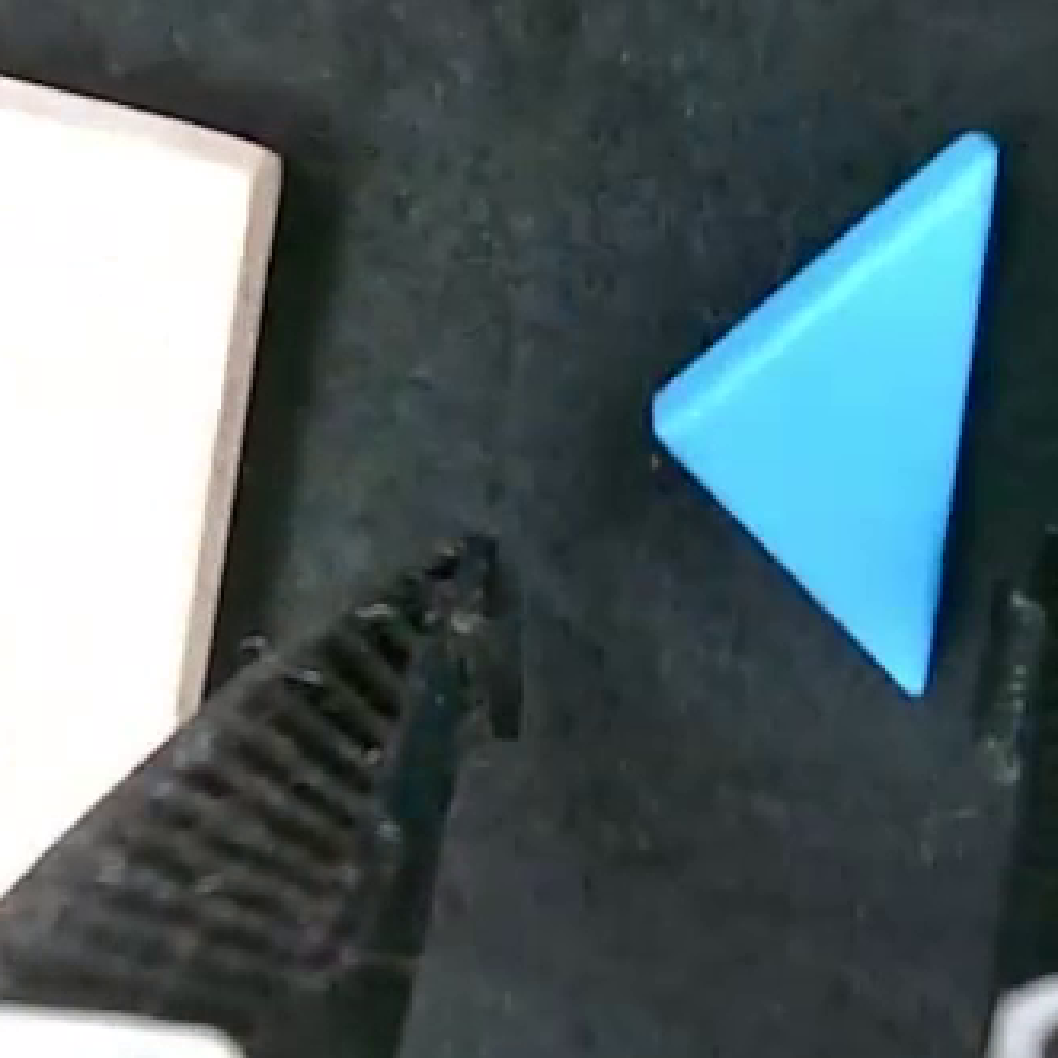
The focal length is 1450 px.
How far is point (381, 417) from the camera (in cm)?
12.8
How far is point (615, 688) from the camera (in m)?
0.138
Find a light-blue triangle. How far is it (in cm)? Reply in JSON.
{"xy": [816, 417], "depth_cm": 12.2}
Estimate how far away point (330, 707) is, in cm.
10.6
